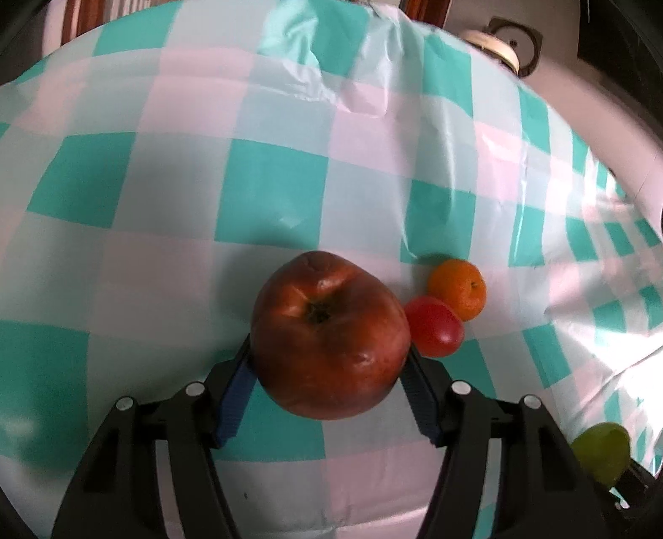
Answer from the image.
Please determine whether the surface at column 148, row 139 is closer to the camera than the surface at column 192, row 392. no
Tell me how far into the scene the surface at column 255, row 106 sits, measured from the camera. 117 mm
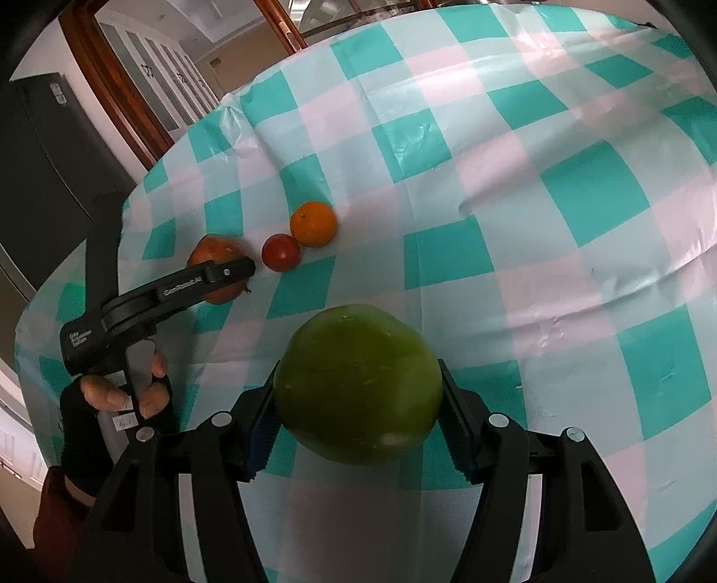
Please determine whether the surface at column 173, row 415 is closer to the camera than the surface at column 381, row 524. no
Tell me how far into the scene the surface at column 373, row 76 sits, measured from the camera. 191 mm
